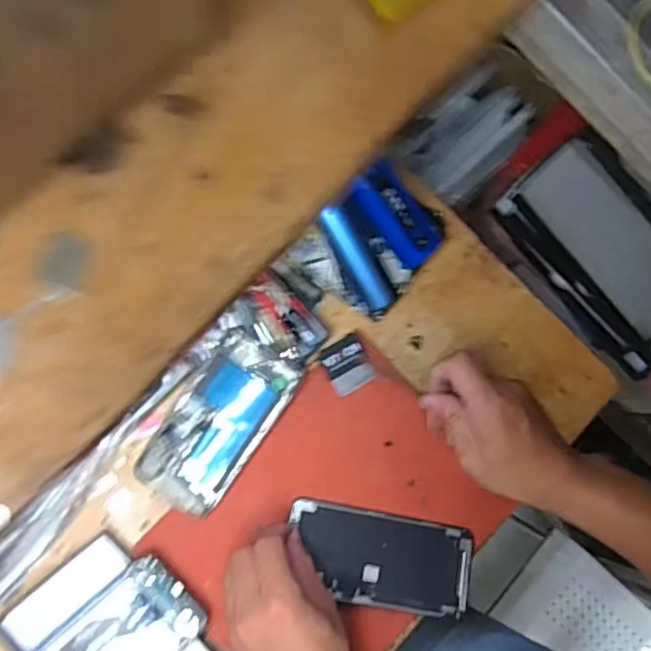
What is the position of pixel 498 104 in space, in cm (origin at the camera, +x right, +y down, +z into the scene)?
(17.6, -21.7, 67.4)

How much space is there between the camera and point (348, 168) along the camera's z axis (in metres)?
0.14

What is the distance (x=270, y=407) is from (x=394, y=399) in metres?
0.10

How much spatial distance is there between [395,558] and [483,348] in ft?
0.63

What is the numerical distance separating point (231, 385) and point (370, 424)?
0.12m

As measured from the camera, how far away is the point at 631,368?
22.32 inches

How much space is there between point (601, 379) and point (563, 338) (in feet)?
0.16

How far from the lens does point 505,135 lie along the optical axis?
0.66 metres

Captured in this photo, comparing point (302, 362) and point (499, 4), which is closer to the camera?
point (499, 4)

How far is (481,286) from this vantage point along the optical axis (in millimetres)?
555

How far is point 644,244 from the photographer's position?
56.6cm

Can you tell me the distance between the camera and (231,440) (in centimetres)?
49.1

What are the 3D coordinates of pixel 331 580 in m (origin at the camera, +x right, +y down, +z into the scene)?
(0.005, 0.200, 0.478)

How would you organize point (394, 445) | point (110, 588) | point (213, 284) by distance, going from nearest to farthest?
point (213, 284)
point (110, 588)
point (394, 445)

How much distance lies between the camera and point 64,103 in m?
0.12

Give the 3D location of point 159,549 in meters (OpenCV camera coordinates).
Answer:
(-0.126, 0.173, 0.477)

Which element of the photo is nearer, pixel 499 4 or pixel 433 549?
pixel 499 4

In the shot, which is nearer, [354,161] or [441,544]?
[354,161]

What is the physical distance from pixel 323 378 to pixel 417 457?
101 millimetres

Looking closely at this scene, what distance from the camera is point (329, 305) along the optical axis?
0.53 metres

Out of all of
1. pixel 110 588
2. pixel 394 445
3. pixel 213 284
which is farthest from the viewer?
pixel 394 445

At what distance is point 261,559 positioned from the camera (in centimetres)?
43.5
